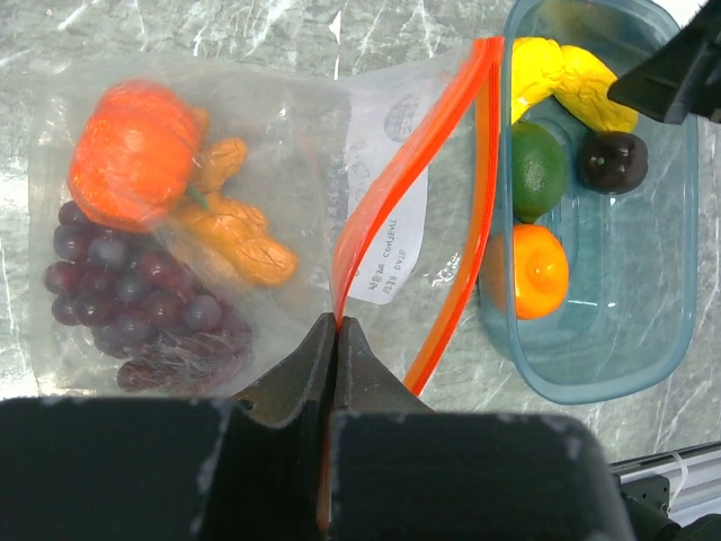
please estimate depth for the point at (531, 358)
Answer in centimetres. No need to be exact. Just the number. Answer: 46
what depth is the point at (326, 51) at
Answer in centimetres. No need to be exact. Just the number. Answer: 36
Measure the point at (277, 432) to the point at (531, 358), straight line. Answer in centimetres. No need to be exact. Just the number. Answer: 46
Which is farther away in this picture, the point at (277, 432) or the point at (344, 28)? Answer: point at (344, 28)
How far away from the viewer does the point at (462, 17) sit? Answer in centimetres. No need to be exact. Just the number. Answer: 41
